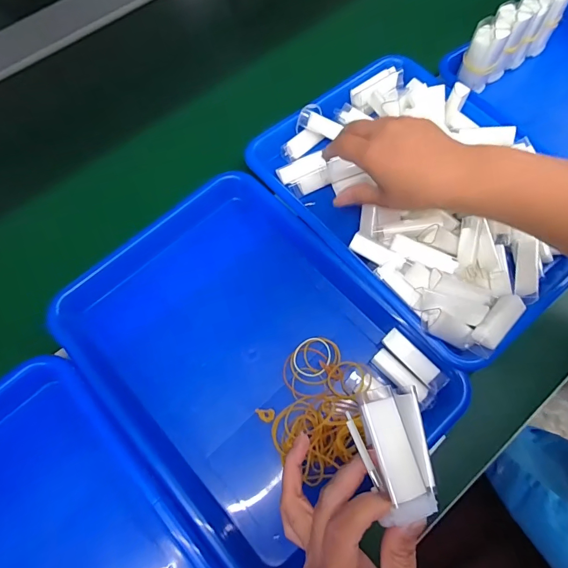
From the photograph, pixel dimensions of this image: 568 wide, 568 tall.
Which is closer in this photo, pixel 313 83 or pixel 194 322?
pixel 194 322

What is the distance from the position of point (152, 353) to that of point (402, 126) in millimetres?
307

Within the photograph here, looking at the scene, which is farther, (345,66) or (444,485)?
(345,66)

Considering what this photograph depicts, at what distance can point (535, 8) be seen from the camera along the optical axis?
424mm

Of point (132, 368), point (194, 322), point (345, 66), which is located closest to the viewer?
point (132, 368)

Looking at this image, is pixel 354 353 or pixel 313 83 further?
pixel 313 83

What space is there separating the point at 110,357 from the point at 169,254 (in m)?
0.12

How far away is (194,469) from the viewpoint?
0.32 m

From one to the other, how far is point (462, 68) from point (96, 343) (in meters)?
0.51

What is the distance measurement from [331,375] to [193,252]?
0.644 feet

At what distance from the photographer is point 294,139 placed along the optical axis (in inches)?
17.23

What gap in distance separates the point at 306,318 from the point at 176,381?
14.3 cm

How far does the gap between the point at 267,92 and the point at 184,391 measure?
0.60 meters

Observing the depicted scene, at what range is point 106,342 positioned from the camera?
1.176 feet

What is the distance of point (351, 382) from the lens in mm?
346

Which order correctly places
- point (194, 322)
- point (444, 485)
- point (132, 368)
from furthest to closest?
1. point (194, 322)
2. point (132, 368)
3. point (444, 485)

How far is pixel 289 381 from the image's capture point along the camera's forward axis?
34.7cm

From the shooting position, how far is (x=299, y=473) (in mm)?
250

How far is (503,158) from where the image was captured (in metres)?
0.27

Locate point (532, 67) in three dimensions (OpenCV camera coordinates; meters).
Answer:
(0.320, -0.278, 0.492)

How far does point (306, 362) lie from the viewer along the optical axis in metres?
0.35

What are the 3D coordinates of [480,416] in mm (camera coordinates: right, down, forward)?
(179, 121, 338)

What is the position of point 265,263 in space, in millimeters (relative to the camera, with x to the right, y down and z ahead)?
(-20, -22, 404)
